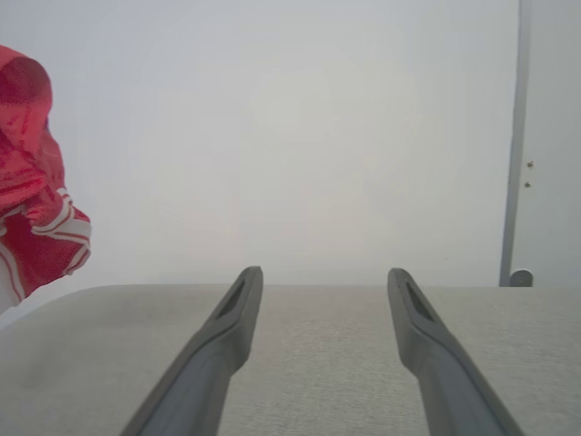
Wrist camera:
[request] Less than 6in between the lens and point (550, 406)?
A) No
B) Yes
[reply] A) No
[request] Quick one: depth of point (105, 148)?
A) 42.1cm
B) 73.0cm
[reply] B) 73.0cm
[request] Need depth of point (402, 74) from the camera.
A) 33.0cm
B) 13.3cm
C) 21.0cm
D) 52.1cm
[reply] D) 52.1cm
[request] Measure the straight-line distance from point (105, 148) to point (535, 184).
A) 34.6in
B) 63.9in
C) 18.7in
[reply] A) 34.6in
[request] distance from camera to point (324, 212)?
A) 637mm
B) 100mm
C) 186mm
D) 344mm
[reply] A) 637mm
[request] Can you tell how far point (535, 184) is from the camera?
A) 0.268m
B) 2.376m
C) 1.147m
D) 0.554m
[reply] D) 0.554m
